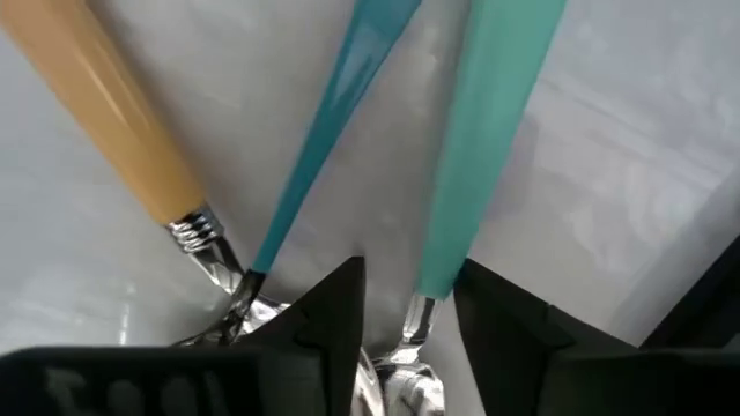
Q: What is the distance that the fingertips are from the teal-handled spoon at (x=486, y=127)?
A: about 0.048 m
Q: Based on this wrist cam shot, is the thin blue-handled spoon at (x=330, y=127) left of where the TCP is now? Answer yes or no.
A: yes
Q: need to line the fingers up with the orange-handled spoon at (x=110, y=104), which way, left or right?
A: left
